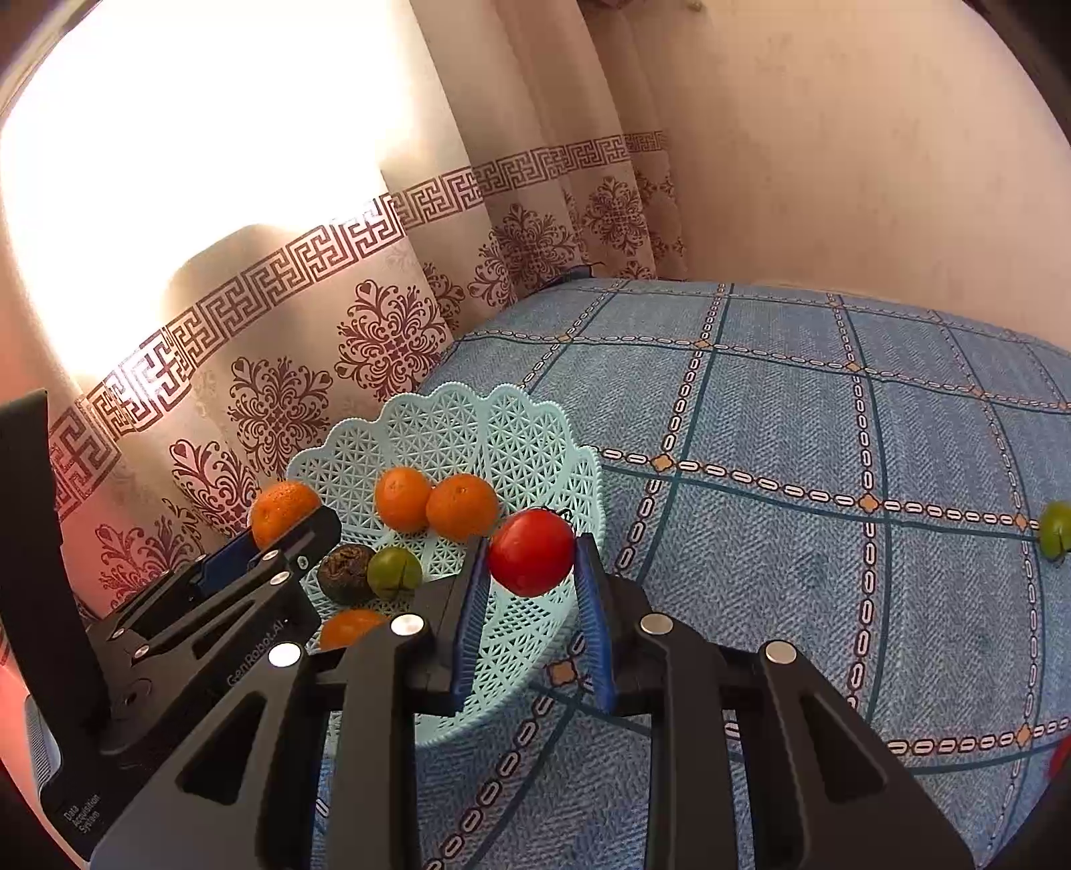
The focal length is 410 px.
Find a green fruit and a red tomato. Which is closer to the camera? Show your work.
Green fruit: at (392, 569), depth: about 19.1 cm
Red tomato: at (529, 554), depth: about 10.9 cm
Depths: 10.9 < 19.1
Closer to the camera: red tomato
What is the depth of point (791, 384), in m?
0.244
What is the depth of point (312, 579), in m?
0.219
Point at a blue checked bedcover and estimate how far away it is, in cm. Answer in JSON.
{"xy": [831, 472], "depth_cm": 18.8}
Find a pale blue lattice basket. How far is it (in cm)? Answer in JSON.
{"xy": [511, 439], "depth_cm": 23.8}
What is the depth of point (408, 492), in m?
0.229
